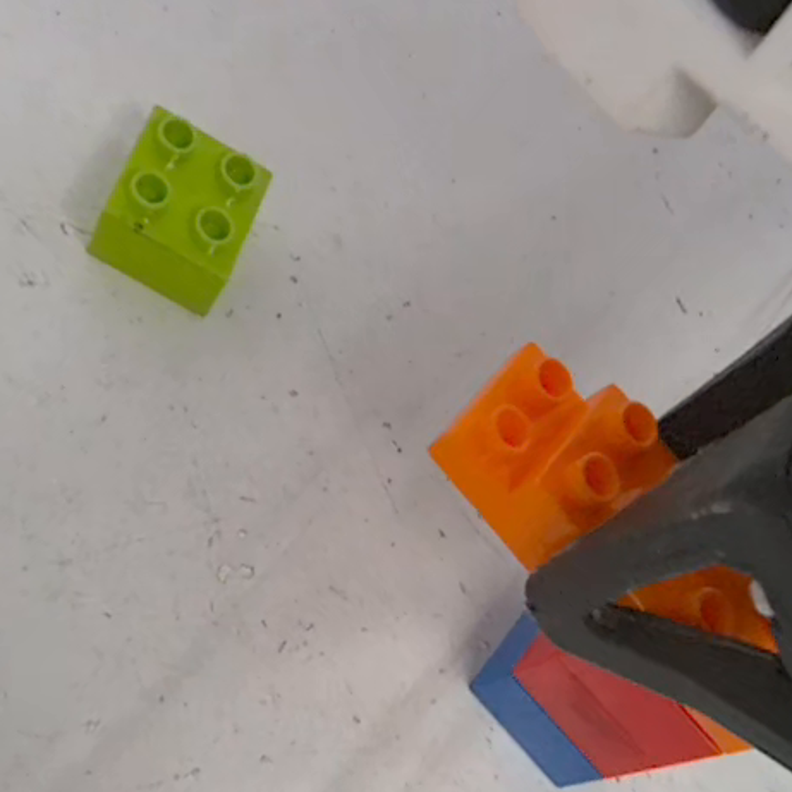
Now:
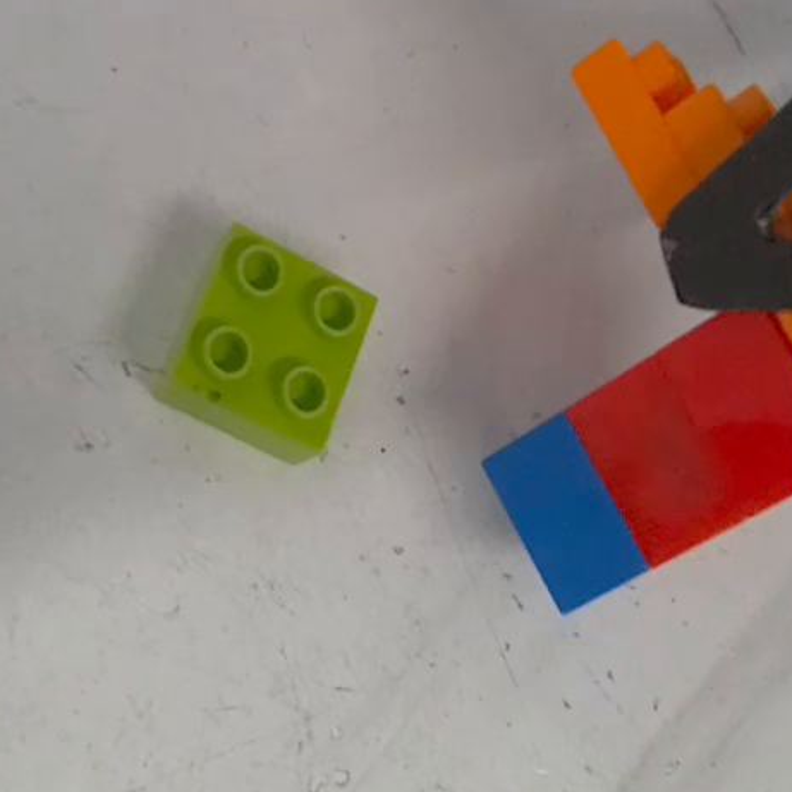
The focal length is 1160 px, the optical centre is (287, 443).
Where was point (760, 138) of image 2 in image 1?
moved
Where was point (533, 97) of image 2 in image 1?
[392, 70]
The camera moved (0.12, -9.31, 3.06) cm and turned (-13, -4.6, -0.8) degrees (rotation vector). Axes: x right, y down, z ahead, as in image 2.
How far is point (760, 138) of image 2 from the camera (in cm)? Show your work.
In image 1: it moved, so can't triangulate
Depth by eye ≈ 18.4 cm
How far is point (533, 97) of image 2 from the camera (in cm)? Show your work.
In image 1: (392, 70)
Lens distortion: small, but non-square pixels can throw off triangulation
Depth by eye ≈ 25.6 cm
